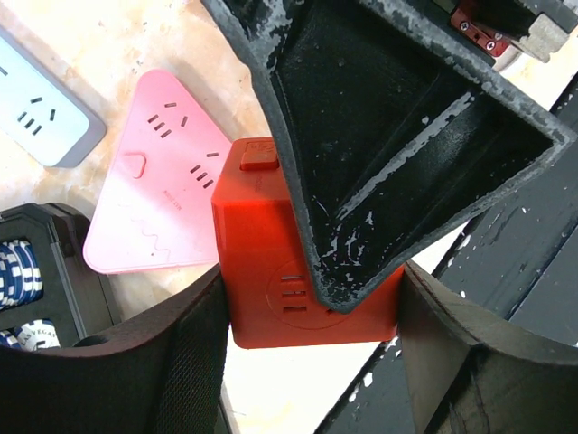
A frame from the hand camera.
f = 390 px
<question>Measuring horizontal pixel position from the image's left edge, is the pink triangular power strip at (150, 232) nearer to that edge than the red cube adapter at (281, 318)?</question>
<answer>Yes.</answer>
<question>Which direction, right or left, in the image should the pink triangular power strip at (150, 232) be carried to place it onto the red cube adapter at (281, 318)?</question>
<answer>Right.</answer>
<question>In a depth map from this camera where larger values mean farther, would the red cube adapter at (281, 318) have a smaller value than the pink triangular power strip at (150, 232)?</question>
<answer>Yes.</answer>
